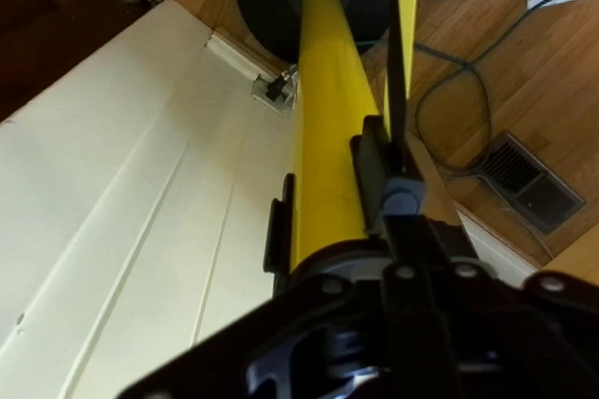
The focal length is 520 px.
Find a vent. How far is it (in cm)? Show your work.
Pixel: (540, 196)
Edge pixels: (510, 204), (544, 166)
Span in pixels = √((544 - 510)² + (204 - 166)²) = 51 px
Real span ≈ 13.0 cm
Distance from the camera = focal length · real span / span in pixels = 520 · 13.0 / 51 = 132.5 cm
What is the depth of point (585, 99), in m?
1.27
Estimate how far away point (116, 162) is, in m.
0.60
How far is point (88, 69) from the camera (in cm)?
70.8
